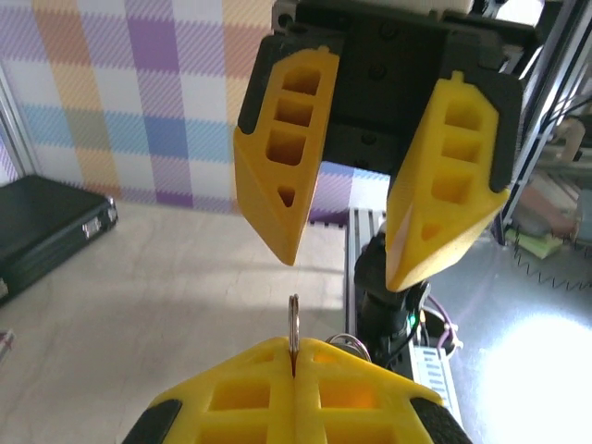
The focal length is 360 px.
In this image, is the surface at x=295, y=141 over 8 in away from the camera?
No
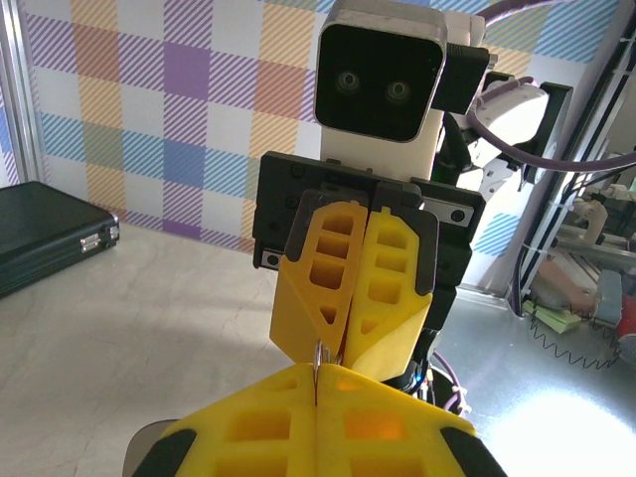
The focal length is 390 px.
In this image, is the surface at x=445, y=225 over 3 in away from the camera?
Yes
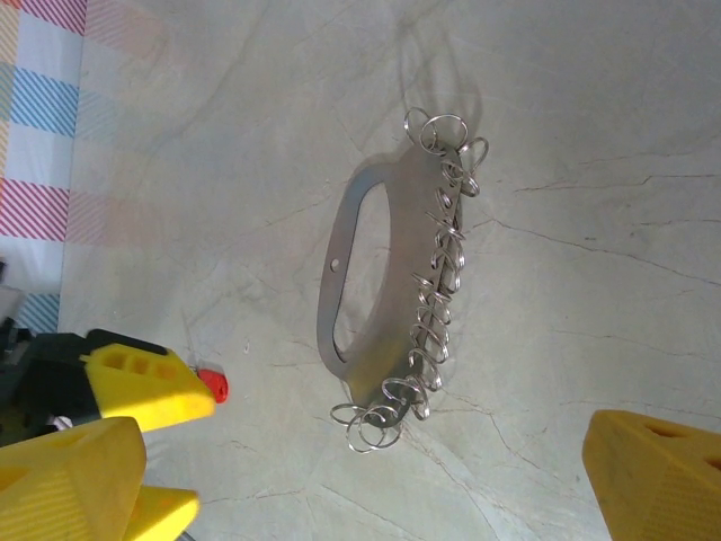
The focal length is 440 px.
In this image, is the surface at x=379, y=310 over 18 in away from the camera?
No
